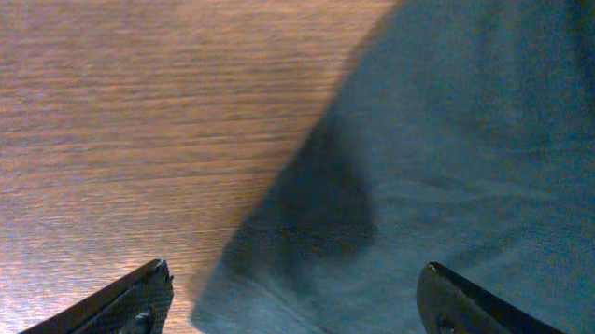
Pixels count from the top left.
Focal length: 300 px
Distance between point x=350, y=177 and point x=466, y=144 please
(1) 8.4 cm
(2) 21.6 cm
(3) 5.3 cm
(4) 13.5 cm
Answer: (3)
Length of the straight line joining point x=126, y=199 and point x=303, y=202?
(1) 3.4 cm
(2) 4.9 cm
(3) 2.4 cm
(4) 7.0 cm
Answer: (4)
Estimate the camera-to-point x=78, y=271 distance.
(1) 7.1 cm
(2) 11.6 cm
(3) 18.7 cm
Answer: (2)
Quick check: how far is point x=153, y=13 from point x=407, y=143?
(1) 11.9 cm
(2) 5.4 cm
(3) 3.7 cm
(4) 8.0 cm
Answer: (1)
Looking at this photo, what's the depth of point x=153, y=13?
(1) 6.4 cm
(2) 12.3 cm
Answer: (2)
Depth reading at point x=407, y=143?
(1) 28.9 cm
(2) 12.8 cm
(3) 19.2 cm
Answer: (2)
